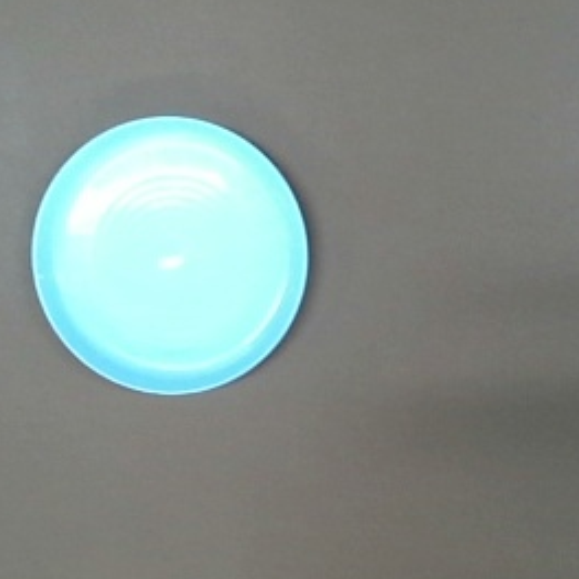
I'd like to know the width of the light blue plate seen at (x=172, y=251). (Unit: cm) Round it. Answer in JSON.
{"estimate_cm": 19}

